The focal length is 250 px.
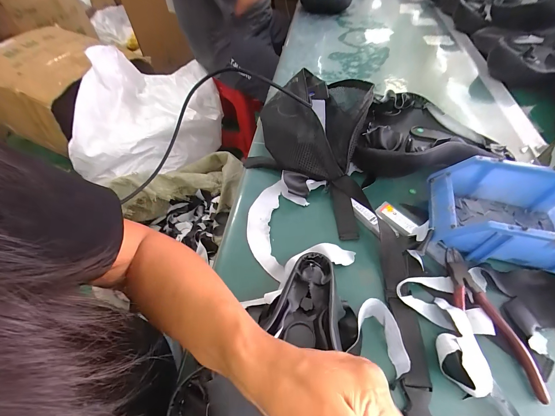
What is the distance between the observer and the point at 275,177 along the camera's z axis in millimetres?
432

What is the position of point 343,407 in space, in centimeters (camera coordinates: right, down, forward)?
(3.5, 10.7, 13.6)

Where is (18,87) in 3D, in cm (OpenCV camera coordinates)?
(-140.1, -65.1, 137.7)

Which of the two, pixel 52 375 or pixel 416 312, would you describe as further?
pixel 416 312

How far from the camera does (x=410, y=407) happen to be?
0.243 meters

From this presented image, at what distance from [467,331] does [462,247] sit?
10.3cm

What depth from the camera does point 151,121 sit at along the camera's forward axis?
115.3cm

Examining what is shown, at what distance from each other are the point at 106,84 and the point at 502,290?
5.006 feet

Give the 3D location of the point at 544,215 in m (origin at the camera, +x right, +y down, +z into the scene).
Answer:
(0.391, 0.011, 0.372)

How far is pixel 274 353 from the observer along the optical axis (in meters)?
0.167

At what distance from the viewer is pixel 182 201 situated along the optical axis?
3.005 ft

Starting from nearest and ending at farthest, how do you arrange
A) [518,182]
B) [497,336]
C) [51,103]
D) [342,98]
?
[497,336] < [518,182] < [342,98] < [51,103]

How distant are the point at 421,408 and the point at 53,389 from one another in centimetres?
29.1

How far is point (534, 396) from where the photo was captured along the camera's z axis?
25.2 cm

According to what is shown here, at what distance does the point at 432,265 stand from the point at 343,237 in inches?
4.68

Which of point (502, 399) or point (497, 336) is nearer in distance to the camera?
point (502, 399)

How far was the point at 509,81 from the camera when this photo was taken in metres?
0.624

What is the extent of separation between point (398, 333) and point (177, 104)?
127.9cm

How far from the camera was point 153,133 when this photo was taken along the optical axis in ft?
3.741

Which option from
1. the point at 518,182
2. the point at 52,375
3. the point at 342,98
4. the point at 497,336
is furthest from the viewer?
the point at 342,98

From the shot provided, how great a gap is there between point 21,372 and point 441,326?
0.353 meters

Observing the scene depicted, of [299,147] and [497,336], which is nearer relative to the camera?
[497,336]

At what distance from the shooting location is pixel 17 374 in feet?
0.398
